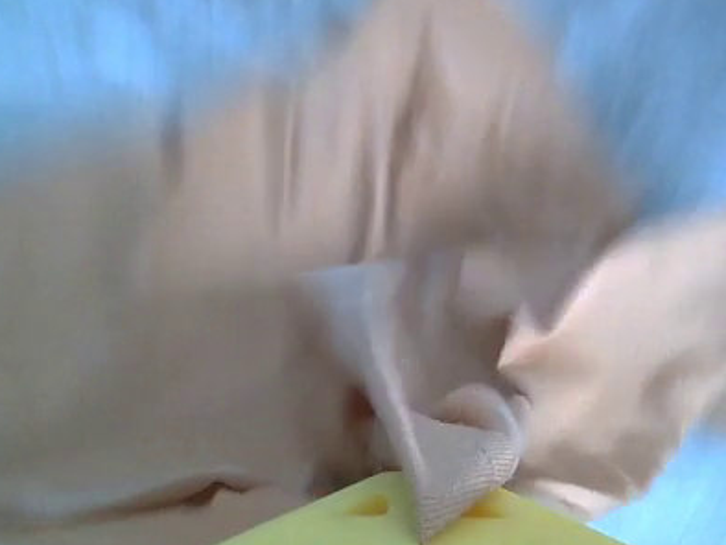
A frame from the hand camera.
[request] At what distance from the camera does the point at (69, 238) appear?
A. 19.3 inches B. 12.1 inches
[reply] B
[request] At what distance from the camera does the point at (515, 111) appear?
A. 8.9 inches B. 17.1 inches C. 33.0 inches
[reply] B
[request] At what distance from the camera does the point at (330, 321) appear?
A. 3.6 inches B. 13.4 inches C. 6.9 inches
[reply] B
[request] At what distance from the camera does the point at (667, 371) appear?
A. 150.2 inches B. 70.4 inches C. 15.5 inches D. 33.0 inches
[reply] C
